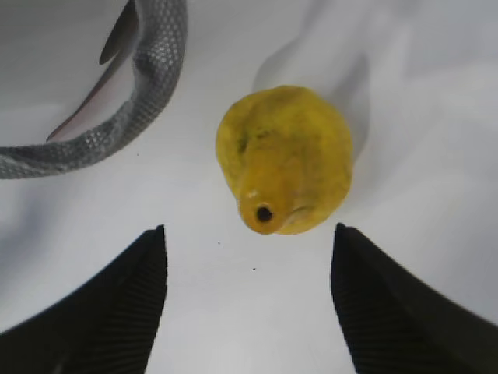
### is the gripper right of the pear seen at 285,158
A. Yes
B. No
B

### I'd like the distance from the camera to the pear seen at 285,158.
A. 0.158 m
B. 0.040 m
C. 0.080 m
A

### To line the tool tip up with the pear seen at 285,158, do you move up or down in the image?
A. up
B. down
A

